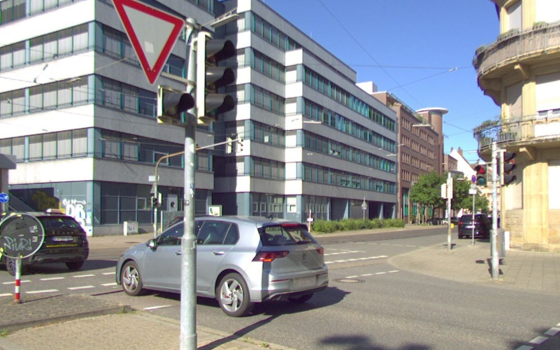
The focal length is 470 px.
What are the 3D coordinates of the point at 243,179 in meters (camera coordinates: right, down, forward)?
(-3.85, 0.56, 50.11)

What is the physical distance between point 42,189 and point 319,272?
35513 mm

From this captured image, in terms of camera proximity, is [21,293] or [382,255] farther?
[382,255]

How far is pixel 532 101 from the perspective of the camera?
62.3 feet

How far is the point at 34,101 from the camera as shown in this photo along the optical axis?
38412 mm

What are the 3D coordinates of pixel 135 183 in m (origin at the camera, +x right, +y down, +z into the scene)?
(-11.35, 0.66, 37.68)

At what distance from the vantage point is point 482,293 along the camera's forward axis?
31.2ft

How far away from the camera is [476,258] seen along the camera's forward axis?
55.9 ft

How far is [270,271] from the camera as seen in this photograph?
6.63 meters

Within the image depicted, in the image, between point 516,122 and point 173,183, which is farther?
point 173,183

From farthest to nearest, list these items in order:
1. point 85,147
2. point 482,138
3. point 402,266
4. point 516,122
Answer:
point 85,147 > point 482,138 > point 516,122 > point 402,266

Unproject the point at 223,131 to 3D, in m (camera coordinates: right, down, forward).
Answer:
(-6.13, -4.51, 51.68)

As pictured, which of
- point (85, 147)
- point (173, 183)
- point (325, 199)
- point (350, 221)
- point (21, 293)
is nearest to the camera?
point (21, 293)

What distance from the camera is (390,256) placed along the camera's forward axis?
1852 cm

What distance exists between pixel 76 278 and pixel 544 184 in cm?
1693

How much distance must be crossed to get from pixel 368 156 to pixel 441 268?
62.4 meters

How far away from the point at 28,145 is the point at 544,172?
120 ft

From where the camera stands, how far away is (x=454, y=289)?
395 inches

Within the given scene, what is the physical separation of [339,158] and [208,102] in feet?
202

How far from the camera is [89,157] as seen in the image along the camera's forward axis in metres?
34.6

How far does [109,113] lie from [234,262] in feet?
105

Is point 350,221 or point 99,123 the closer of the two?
point 99,123

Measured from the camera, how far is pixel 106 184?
35.5 meters
